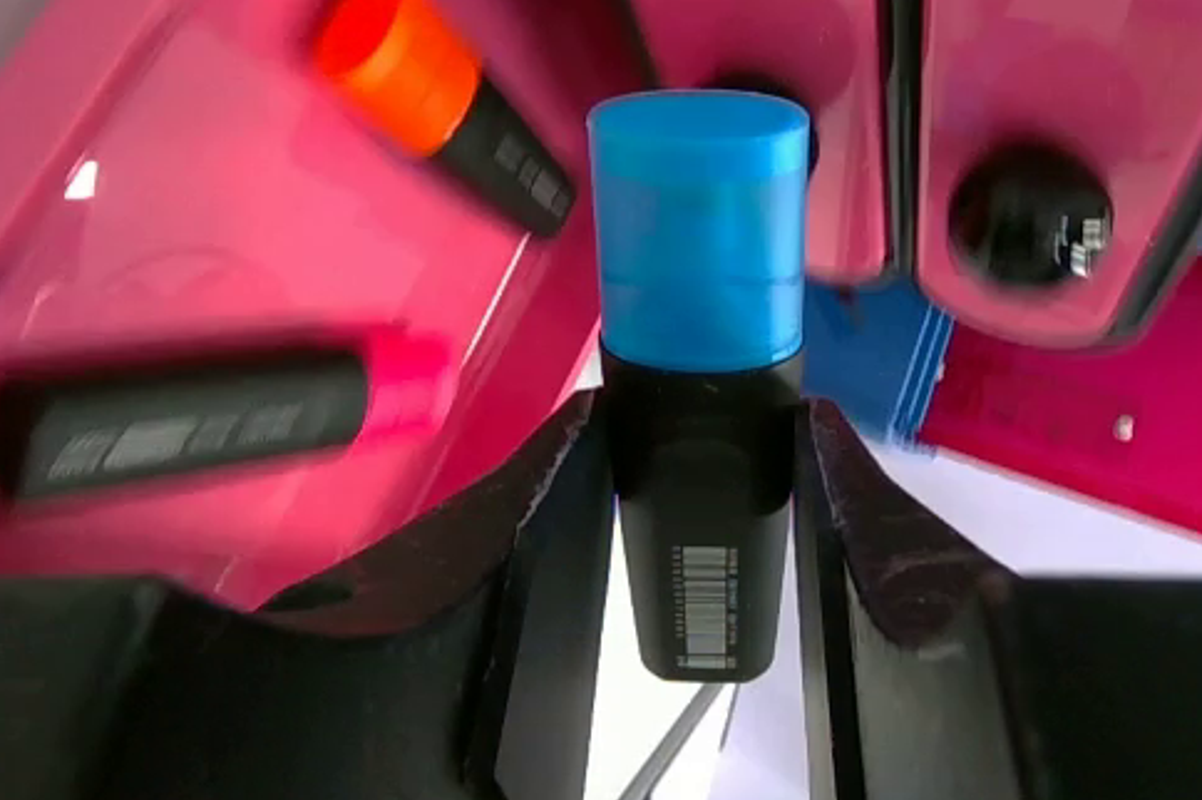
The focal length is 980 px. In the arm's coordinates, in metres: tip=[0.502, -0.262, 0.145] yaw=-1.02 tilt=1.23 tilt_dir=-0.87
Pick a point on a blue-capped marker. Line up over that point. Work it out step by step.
Blue-capped marker: pixel (701, 172)
Spot straight below the gripper: (151, 258)
Offset right in the picture ~ -0.003 m
Offset up in the picture ~ 0.048 m
Picture right, in the arm's axes = (cos(yaw), sin(yaw)) = (cos(-1.02), sin(-1.02)) = (0.523, -0.852)
Picture up, in the arm's axes = (-sin(yaw), cos(yaw)) = (0.852, 0.523)
Move = offset right * picture right + offset up * picture up = -0.003 * (0.523, -0.852) + 0.048 * (0.852, 0.523) = (0.039, 0.028) m
New position = tip + move = (0.502, -0.262) + (0.039, 0.028) = (0.541, -0.234) m
Distance to move = sqrt(0.039**2 + 0.028**2) = 0.048 m
Lined up before moving (within 0.02 m)? 0.048 >= 0.02, so no
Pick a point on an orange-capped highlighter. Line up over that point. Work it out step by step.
Orange-capped highlighter: pixel (388, 45)
Spot straight below the gripper: (151, 258)
Offset right in the picture ~ 0.050 m
Offset up in the picture ~ 0.022 m
Picture right, in the arm's axes = (cos(yaw), sin(yaw)) = (cos(-1.02), sin(-1.02)) = (0.523, -0.852)
Picture up, in the arm's axes = (-sin(yaw), cos(yaw)) = (0.852, 0.523)
Move = offset right * picture right + offset up * picture up = 0.050 * (0.523, -0.852) + 0.022 * (0.852, 0.523) = (0.045, -0.031) m
New position = tip + move = (0.502, -0.262) + (0.045, -0.031) = (0.547, -0.293) m
Distance to move = sqrt(0.045**2 + (-0.031)**2) = 0.055 m
Lined up before moving (within 0.02 m)? 0.055 >= 0.02, so no
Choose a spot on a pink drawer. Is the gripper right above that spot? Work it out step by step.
Pink drawer: pixel (172, 185)
Spot straight below the gripper: (151, 258)
Offset right in the picture ~ 0.010 m
Offset up in the picture ~ 0.010 m
Picture right, in the arm's axes = (cos(yaw), sin(yaw)) = (cos(-1.02), sin(-1.02)) = (0.523, -0.852)
Picture up, in the arm's axes = (-sin(yaw), cos(yaw)) = (0.852, 0.523)
Move = offset right * picture right + offset up * picture up = 0.010 * (0.523, -0.852) + 0.010 * (0.852, 0.523) = (0.014, -0.003) m
New position = tip + move = (0.502, -0.262) + (0.014, -0.003) = (0.516, -0.265) m
Distance to move = sqrt(0.014**2 + (-0.003)**2) = 0.014 m
Lined up (within 0.02 m)? 0.014 < 0.02, so yes
